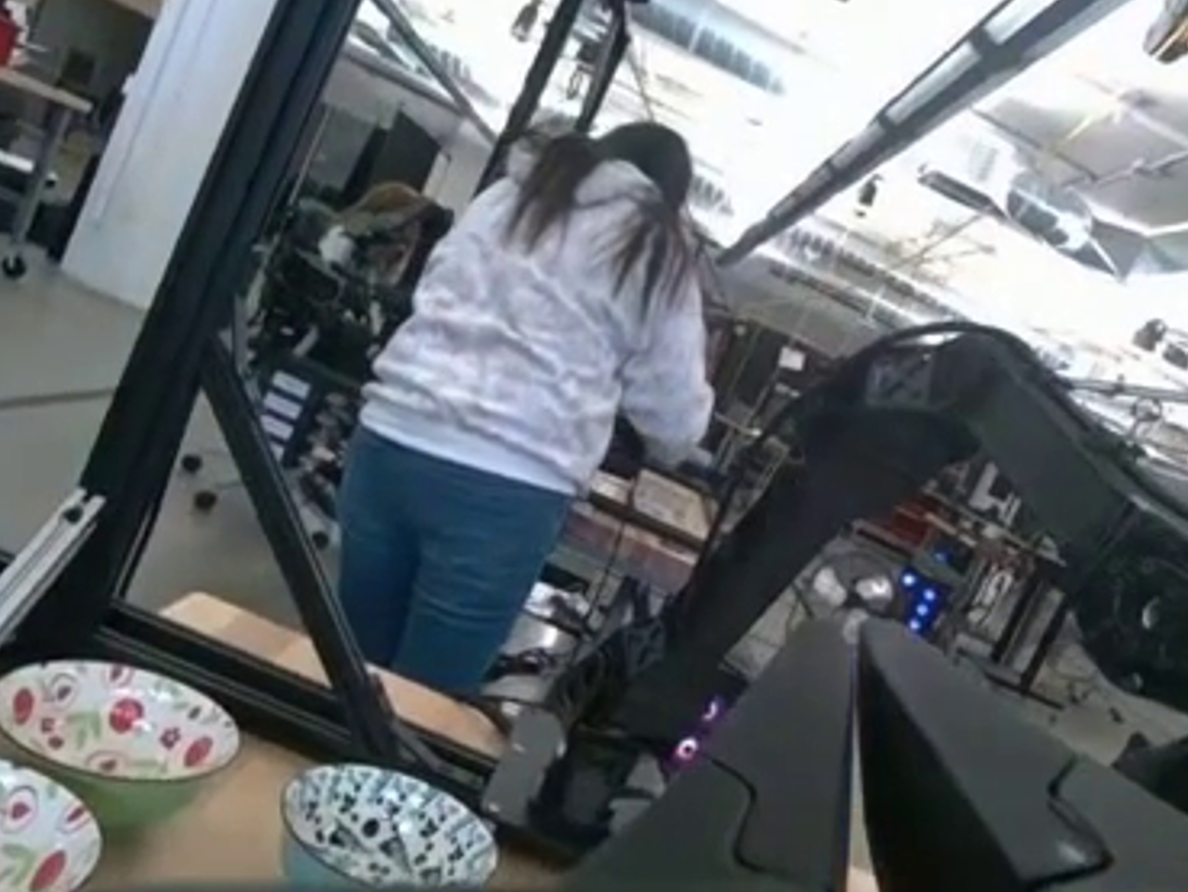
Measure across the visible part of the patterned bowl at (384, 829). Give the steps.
True size ≈ 11.5 cm
Opposite edges: (288, 827), (487, 827)
Size in the image = 487 − 288 = 199 px
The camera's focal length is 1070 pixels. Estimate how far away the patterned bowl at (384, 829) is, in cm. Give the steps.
Distance from the camera = focal length × true size ÷ size in the image = 1070 × 11.5 ÷ 199 = 61.8 cm
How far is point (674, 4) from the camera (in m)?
4.504
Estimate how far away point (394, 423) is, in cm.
142.5
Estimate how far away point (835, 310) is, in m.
5.035
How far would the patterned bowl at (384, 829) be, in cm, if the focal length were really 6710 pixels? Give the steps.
Distance from the camera = focal length × true size ÷ size in the image = 6710 × 11.5 ÷ 199 = 387.8 cm
